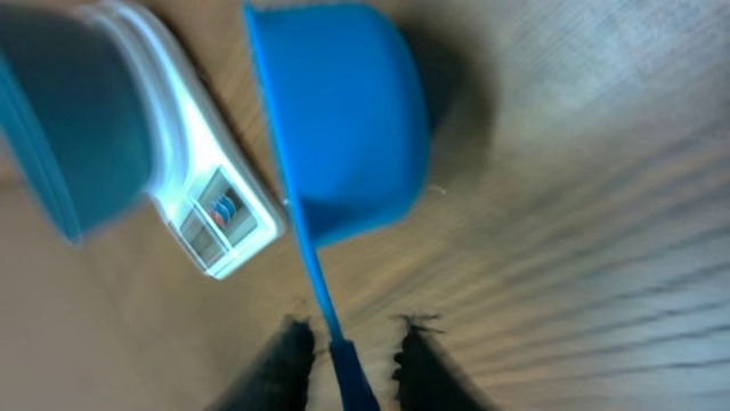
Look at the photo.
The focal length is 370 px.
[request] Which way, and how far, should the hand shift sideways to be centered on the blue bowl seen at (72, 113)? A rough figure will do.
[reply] 6 inches to the left
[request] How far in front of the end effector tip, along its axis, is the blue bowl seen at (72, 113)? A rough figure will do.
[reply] 5 inches
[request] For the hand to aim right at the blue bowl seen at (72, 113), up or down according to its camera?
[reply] Up
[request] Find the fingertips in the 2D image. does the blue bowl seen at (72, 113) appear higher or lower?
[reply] Higher
